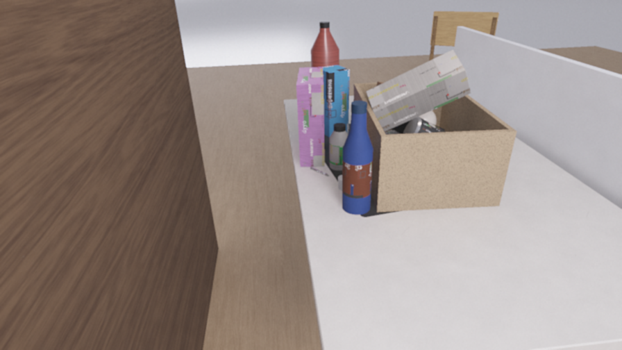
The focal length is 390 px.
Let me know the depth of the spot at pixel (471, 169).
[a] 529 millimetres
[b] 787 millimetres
[b] 787 millimetres
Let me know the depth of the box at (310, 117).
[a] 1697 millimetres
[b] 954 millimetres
[b] 954 millimetres
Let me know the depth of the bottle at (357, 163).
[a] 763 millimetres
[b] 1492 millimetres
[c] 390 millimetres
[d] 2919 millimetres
[a] 763 millimetres
